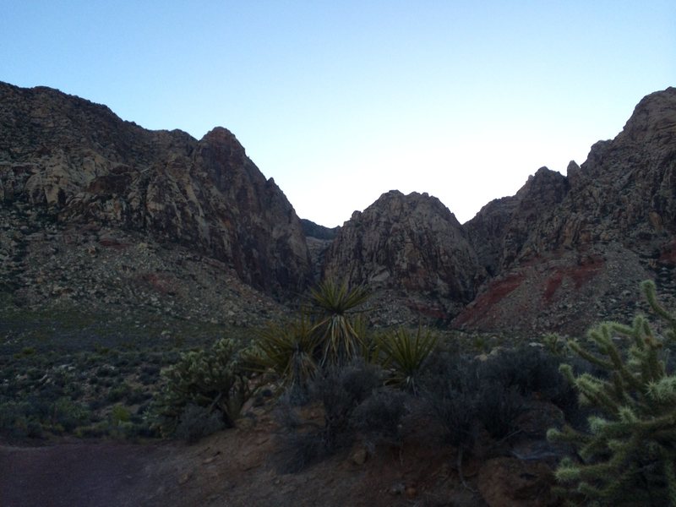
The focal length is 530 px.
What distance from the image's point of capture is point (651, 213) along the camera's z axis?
44219 millimetres

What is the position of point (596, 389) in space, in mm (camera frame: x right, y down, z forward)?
(2373, 1247, 4879)

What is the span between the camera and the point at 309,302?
13.3m

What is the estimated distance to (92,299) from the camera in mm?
34594

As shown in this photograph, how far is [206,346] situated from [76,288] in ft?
45.4

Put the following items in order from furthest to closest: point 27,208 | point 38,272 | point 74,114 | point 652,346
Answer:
point 74,114
point 27,208
point 38,272
point 652,346

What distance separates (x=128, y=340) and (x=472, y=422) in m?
24.6

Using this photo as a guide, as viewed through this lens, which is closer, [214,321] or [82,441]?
[82,441]

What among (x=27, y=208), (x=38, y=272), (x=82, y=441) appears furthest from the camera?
(x=27, y=208)

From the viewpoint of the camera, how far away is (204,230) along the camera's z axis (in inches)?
2064

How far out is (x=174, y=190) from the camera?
5100 centimetres

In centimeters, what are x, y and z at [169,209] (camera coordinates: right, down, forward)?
(-1546, -399, 4869)

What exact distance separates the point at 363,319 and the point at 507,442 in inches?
229

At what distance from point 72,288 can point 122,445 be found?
1044 inches

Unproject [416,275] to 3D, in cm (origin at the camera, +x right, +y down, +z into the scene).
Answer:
(895, 247, 6075)

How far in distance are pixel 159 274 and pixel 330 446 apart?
35583 mm

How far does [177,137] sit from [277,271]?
75.7 ft

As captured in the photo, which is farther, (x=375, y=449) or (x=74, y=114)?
(x=74, y=114)

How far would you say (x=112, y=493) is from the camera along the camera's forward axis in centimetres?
912

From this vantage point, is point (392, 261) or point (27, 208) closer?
point (27, 208)

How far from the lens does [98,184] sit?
4606 centimetres

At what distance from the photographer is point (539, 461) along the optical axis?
6.12 meters

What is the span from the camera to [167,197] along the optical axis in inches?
1940
